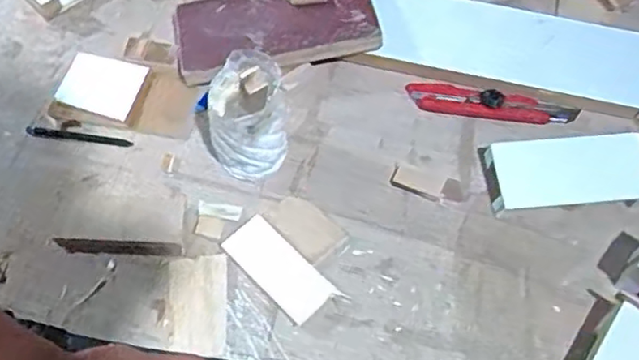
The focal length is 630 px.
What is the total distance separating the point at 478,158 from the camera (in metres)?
0.59

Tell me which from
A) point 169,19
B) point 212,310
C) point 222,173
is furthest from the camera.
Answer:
point 169,19

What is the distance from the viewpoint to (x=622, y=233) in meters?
0.56

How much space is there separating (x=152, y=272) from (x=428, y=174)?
260 mm

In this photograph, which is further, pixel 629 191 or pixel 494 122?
pixel 494 122

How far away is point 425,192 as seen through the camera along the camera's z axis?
56.8 cm

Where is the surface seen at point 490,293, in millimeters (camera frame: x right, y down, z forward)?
(143, 96, 528)

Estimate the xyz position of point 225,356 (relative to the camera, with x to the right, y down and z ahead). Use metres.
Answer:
(-0.074, 0.139, 0.496)

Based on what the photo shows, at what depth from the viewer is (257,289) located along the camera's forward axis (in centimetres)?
52.3

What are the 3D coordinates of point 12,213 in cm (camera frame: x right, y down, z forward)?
(-26.9, 2.9, 55.2)

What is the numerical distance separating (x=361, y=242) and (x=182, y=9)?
0.30m

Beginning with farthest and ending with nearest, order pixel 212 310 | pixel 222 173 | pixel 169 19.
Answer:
pixel 169 19, pixel 222 173, pixel 212 310

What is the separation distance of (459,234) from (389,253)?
0.213ft

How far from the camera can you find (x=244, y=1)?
634 mm

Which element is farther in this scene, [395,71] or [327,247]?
[395,71]

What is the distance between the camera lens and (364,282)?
0.53 m

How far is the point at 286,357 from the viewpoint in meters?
0.50

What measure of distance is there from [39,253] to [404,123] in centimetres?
34.9

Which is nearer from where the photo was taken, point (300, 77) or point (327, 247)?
point (327, 247)

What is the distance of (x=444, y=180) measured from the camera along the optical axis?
57.5 centimetres

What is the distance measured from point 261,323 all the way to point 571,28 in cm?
43.4

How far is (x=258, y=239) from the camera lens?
21.09 inches

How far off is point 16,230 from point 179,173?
0.479ft
